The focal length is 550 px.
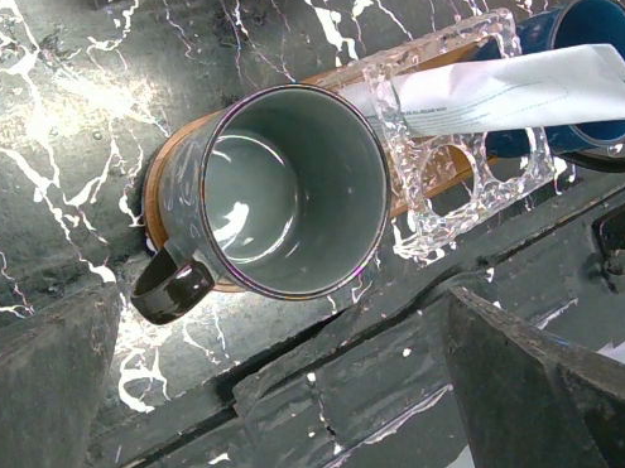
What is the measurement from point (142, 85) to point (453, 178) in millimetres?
180

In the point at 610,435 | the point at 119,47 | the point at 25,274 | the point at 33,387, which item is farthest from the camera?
the point at 119,47

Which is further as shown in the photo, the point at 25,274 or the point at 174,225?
the point at 25,274

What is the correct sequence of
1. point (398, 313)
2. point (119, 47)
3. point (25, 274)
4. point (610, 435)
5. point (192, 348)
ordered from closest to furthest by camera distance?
point (610, 435), point (25, 274), point (119, 47), point (192, 348), point (398, 313)

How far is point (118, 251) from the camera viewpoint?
0.986ft

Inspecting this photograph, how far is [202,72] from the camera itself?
32.3 centimetres

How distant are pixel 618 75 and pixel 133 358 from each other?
267 millimetres

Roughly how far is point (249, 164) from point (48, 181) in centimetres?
10.8

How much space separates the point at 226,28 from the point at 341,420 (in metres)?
0.266

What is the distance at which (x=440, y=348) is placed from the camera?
414mm

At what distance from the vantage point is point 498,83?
0.217 meters

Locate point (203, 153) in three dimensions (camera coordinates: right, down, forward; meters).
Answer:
(-0.041, -0.031, 0.205)

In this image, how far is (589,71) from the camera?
0.636 feet

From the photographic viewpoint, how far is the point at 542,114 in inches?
8.65

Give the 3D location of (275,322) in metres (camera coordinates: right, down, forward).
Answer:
(-0.024, 0.056, 0.348)

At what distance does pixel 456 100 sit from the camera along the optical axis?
0.234 m

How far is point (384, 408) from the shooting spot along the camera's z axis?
0.389m

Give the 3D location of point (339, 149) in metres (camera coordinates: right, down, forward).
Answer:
(0.012, -0.040, 0.260)

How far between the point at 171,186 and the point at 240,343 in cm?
12.9

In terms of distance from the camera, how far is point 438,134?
0.257 meters

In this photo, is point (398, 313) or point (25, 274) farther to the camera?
point (398, 313)

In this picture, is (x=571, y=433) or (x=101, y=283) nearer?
(x=571, y=433)

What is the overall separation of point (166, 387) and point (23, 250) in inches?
4.37
